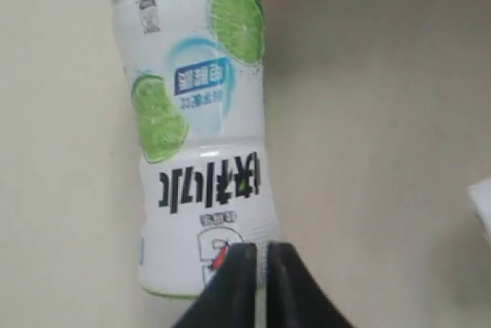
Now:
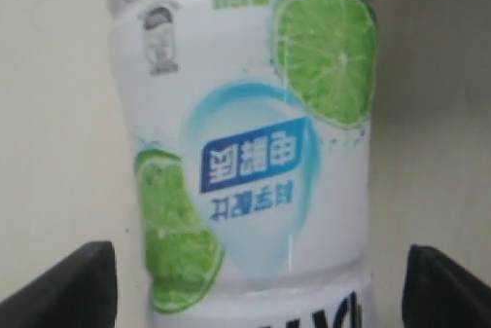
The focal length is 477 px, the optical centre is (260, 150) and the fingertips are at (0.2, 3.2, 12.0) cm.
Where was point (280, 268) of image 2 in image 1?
[218, 133]
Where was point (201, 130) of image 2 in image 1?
[173, 62]
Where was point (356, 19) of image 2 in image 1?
[250, 8]
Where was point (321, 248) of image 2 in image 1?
[237, 125]
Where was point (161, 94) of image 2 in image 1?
[150, 44]
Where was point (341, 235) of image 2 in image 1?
[248, 120]
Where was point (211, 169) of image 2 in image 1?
[180, 83]
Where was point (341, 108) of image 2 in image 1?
[244, 54]
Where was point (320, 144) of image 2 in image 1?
[234, 72]
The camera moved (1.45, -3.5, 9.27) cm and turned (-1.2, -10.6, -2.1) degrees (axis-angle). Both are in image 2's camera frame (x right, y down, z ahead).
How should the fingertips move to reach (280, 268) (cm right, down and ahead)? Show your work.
Match in image 1: (218, 133)
Lens distortion: small
Without the rotation = (218, 133) rotated by (1.2, 10.6, 2.1) degrees = (307, 123)
Shift in y = 123 - 268 = -145 px
Pixels from centre = 123 - 150 = -27 px
Depth = (focal length * move down - pixels from centre * move ahead) / shift = (477 * (-3.5) - (-27) * 9.27) / (-145) = (-1669.5 - (-250.29)) / (-145) = -1419.21 / (-145) = 9.8 cm
Right of the camera = (x - centre x) * depth / focal length = (280 - 260) * 9.8 / 477 = 0.4 cm
Down from the camera = (y - centre y) * depth / focal length = (268 - 150) * 9.8 / 477 = 2.4 cm
From the fingertips = (right, down, depth) - fingertips = (0.4, 2.4, 9.8) - (0.2, 3.2, 12.0) = (0.2, -0.8, -2.2) cm
Is that point where the fingertips would close? maybe
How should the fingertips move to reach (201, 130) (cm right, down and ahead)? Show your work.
Match in image 1: (173, 62)
Lens distortion: small
Without the rotation = (173, 62) rotated by (1.2, 10.6, 2.1) degrees = (265, 52)
Shift in y = 52 - 130 = -78 px
Pixels from centre = 52 - 150 = -98 px
Depth = (focal length * move down - pixels from centre * move ahead) / shift = (477 * (-3.5) - (-98) * 9.27) / (-78) = (-1669.5 - (-908.46)) / (-78) = -761.04 / (-78) = 9.8 cm
Right of the camera = (x - centre x) * depth / focal length = (201 - 260) * 9.8 / 477 = -1.2 cm
Down from the camera = (y - centre y) * depth / focal length = (130 - 150) * 9.8 / 477 = -0.4 cm
From the fingertips = (right, down, depth) - fingertips = (-1.2, -0.4, 9.8) - (0.2, 3.2, 12.0) = (-1.4, -3.6, -2.2) cm
Is that point where the fingertips would close? no
